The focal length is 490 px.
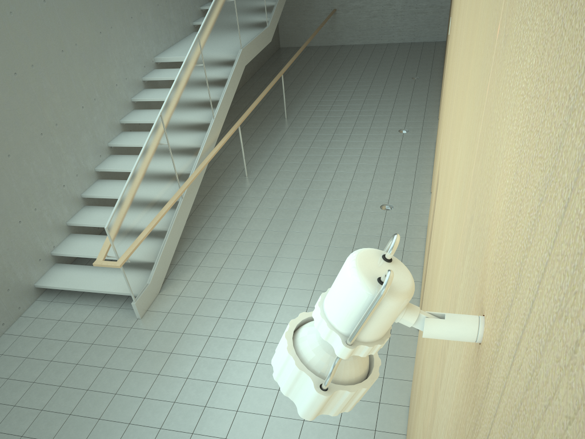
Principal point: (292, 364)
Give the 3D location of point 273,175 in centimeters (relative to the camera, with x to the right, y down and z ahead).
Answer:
(-31, -318, 815)

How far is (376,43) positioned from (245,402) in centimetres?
1331

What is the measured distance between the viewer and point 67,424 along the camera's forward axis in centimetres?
462

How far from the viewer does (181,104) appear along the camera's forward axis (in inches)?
239

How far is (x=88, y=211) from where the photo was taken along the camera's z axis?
264 inches

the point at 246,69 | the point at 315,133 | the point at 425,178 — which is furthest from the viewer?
the point at 246,69

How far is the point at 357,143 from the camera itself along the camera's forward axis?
8798mm

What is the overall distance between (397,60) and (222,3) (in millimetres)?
7025

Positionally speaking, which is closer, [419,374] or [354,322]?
[354,322]

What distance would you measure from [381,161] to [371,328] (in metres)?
8.53

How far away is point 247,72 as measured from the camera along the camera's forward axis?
1205cm

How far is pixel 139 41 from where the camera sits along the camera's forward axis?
7642mm

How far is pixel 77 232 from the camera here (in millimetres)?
6748

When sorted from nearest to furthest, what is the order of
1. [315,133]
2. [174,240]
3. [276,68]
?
[174,240]
[315,133]
[276,68]

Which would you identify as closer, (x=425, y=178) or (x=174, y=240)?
(x=174, y=240)

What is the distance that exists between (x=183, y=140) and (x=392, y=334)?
3703mm

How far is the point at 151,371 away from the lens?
16.5ft

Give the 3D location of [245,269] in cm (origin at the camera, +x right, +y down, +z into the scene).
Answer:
(-60, -122, 623)

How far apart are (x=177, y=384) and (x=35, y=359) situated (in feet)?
5.77

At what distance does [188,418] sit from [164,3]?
763cm

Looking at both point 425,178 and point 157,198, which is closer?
point 157,198

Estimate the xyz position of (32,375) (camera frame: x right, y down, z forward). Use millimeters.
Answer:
(-2760, 110, 5159)

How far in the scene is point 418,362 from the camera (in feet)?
9.55
